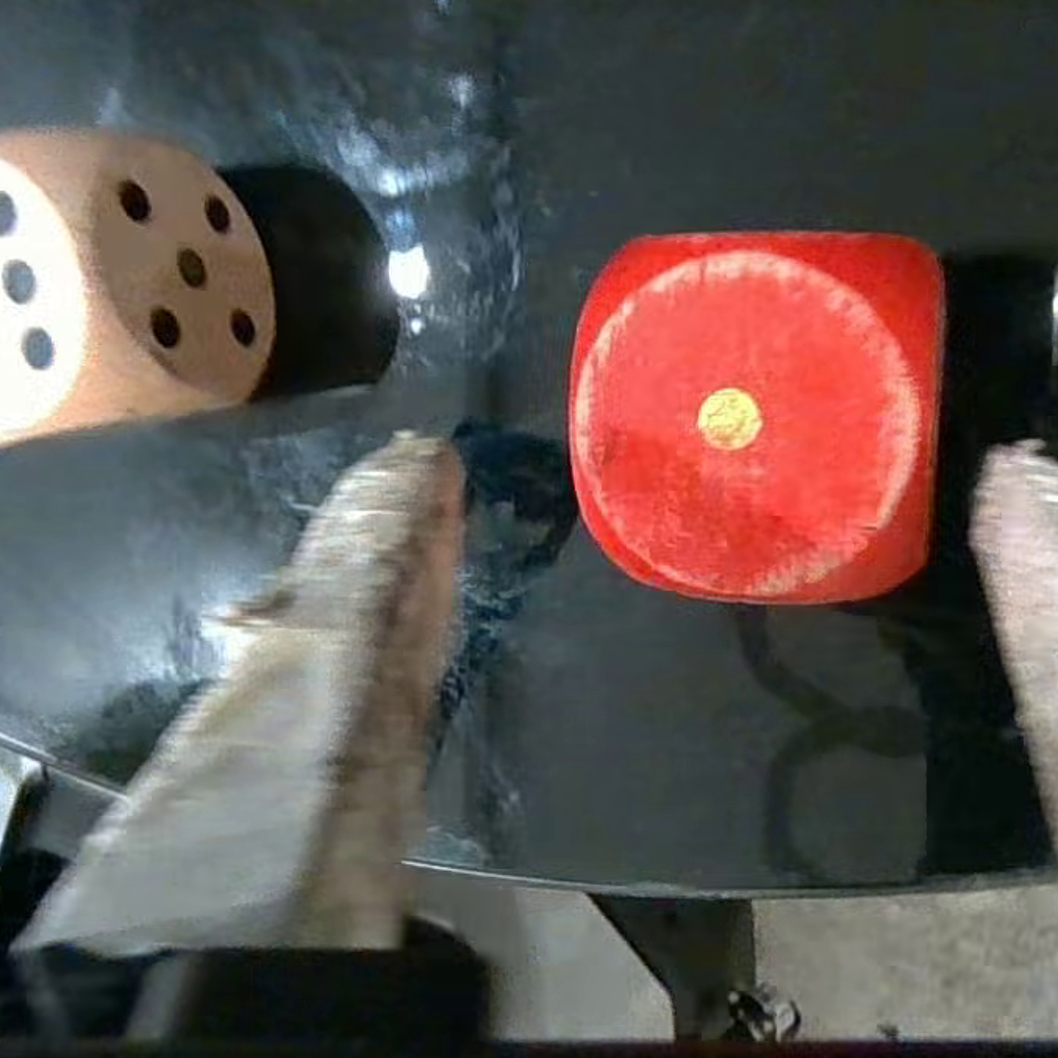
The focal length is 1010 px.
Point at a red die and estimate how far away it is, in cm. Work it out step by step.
Pixel: (755, 361)
Edge pixels: (749, 600), (760, 233)
Size in the image = sqrt((760 - 749)^2 + (600 - 233)^2) = 367 px
Physical size ≈ 4.9 cm
Depth = focal length * physical size / size in the image = 1010 * 4.9 / 367 = 13.5 cm
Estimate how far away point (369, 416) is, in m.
0.211
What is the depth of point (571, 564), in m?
0.203
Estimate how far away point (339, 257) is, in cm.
20.7
